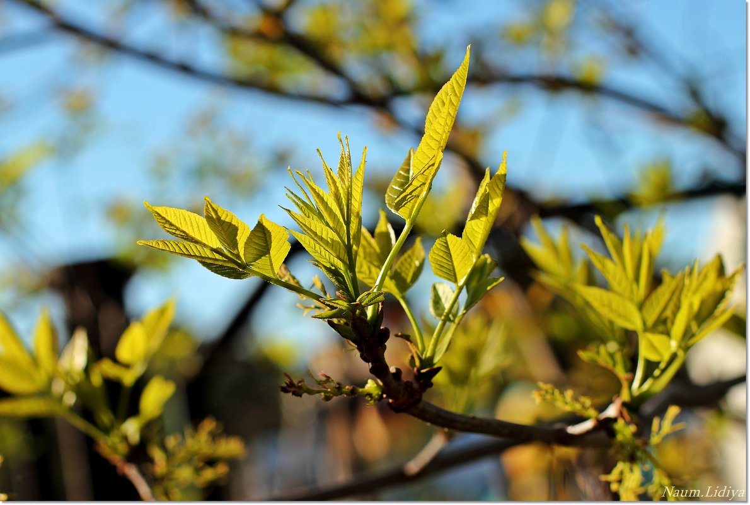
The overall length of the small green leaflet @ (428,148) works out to 2 in.
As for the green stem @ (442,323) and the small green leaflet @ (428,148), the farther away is the green stem.
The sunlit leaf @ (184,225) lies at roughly 8 in from the camera.
